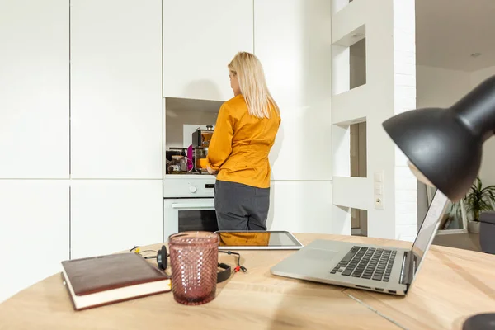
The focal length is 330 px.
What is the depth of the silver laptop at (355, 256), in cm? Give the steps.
Edges: (271, 273), (448, 199)
True size ~ 40.3 cm
Apparent size = sqrt((448 - 271)**2 + (273 - 199)**2) = 192 px
Depth = focal length * true size / apparent size = 330 * 40.3 / 192 = 69.3 cm
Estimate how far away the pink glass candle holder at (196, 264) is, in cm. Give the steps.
Edges: (193, 231), (193, 305)
True size ~ 12.1 cm
Apparent size = 305 - 231 = 74 px
Depth = focal length * true size / apparent size = 330 * 12.1 / 74 = 54.0 cm
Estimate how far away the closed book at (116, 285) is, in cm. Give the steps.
Edges: (68, 292), (165, 272)
True size ~ 17.1 cm
Apparent size = sqrt((165 - 68)**2 + (292 - 272)**2) = 99 px
Depth = focal length * true size / apparent size = 330 * 17.1 / 99 = 57.0 cm
